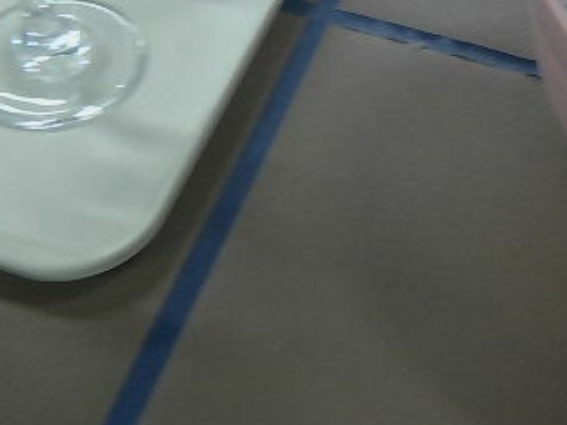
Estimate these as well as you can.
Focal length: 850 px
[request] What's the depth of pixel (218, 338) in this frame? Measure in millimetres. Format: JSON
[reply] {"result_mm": 282}
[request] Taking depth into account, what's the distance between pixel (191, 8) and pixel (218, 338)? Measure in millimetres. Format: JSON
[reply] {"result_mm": 152}
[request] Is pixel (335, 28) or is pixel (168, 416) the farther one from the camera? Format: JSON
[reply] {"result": "pixel (335, 28)"}
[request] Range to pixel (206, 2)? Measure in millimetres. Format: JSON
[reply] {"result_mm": 364}
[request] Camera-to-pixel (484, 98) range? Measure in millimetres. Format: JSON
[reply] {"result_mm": 332}
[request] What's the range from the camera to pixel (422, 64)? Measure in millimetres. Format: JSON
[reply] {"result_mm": 344}
